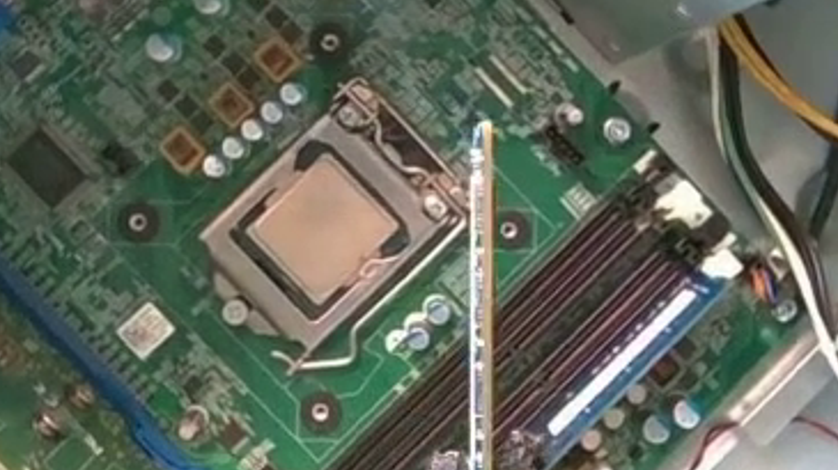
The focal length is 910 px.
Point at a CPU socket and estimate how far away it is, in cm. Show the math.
Pixel: (350, 214)
Opposite edges: (256, 308), (420, 141)
Span in the image = √((420 - 256)² + (308 - 141)²) = 234 px
Physical span ≈ 6.6 cm
Distance from the camera = focal length × physical span / span in the image = 910 × 6.6 / 234 = 25.7 cm
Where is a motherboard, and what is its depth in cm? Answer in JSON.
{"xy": [115, 251], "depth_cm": 26.0}
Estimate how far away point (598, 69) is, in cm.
27.9
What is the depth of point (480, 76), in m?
0.268
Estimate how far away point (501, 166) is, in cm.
26.7
